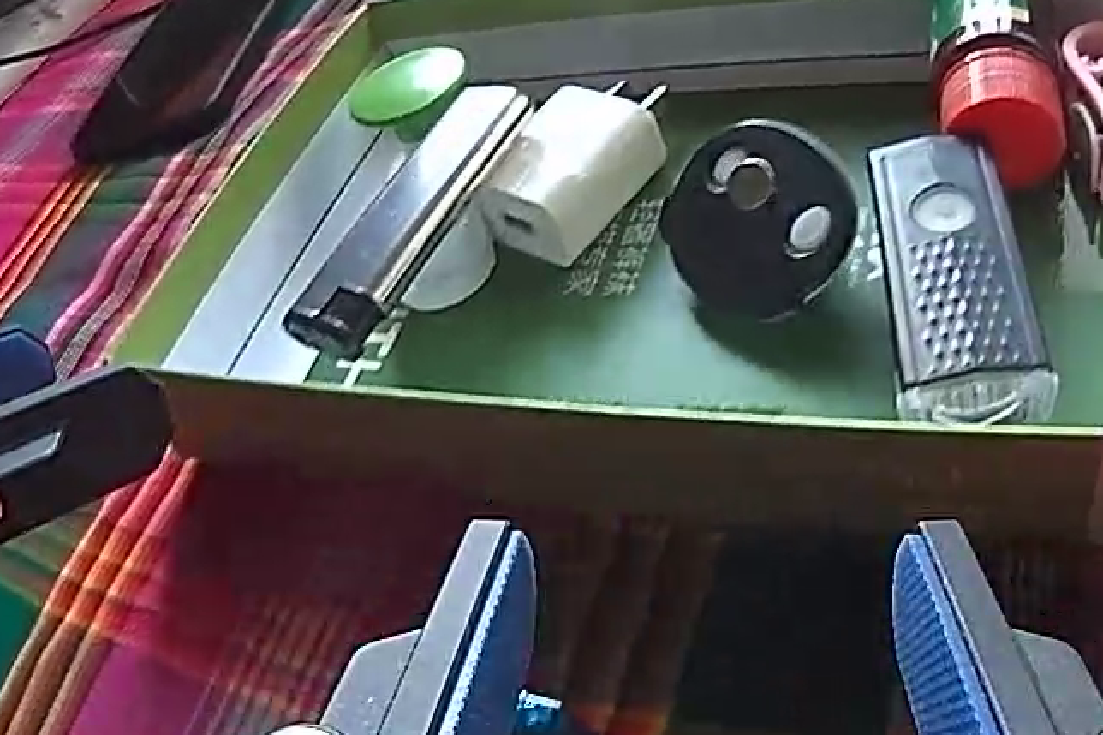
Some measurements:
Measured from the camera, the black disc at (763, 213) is 21.9 centimeters away.
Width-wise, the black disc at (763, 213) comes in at 4.1 centimeters.
